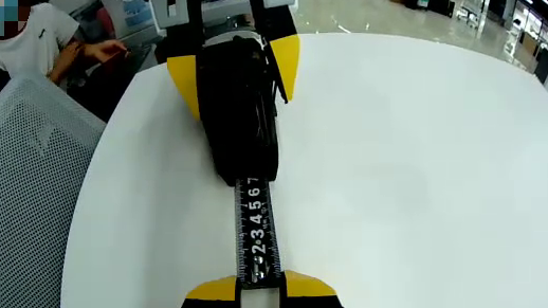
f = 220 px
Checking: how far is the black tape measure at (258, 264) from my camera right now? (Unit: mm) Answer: Approx. 120 millimeters.
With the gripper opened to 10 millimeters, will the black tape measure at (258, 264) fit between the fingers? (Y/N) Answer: N.
